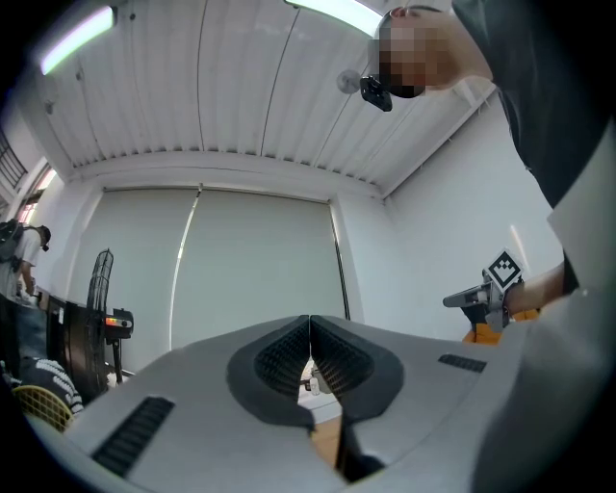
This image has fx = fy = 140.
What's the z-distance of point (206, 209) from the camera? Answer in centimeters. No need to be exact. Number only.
138

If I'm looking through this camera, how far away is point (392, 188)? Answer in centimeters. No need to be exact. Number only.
207

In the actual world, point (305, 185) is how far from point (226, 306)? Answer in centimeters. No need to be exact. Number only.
162

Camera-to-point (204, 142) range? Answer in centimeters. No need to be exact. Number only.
125

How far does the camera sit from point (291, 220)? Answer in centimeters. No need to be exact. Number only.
173

